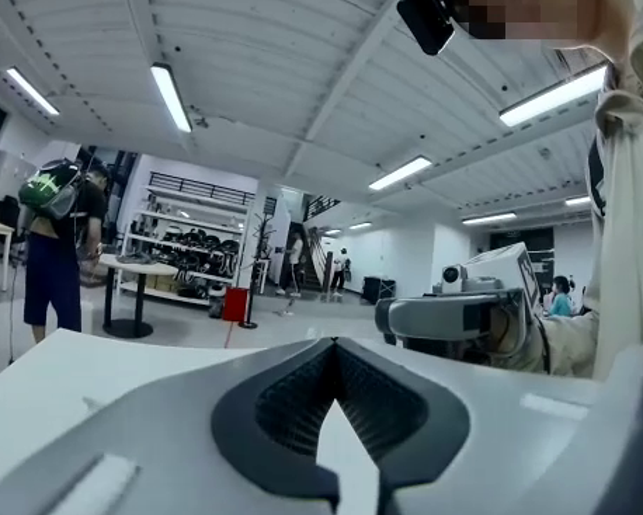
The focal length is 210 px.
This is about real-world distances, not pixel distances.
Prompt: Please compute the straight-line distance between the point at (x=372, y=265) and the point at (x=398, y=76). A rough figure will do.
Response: As the crow flies, the point at (x=372, y=265) to the point at (x=398, y=76) is 15 ft.

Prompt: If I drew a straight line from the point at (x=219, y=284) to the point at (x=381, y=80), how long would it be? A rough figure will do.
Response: The vector from the point at (x=219, y=284) to the point at (x=381, y=80) has a length of 12 ft.

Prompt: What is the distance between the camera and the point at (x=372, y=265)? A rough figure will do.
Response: The distance between the lens and the point at (x=372, y=265) is 18 ft.

